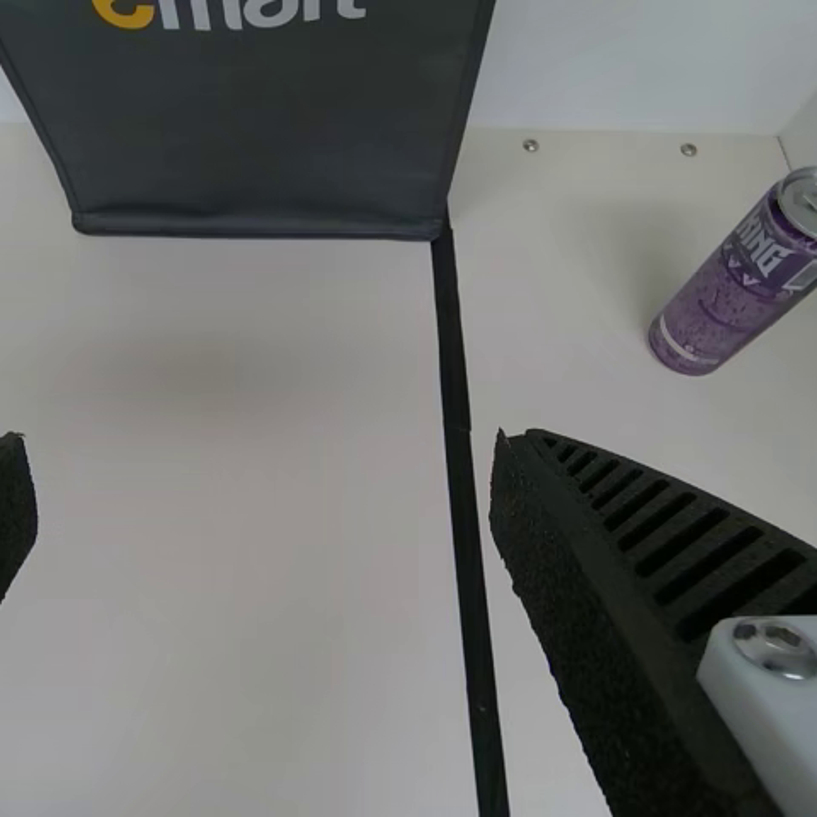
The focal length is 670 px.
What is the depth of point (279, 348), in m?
0.50
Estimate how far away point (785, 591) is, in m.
0.07
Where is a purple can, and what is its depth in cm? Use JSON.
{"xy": [753, 274], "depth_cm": 39.2}
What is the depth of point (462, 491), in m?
0.45
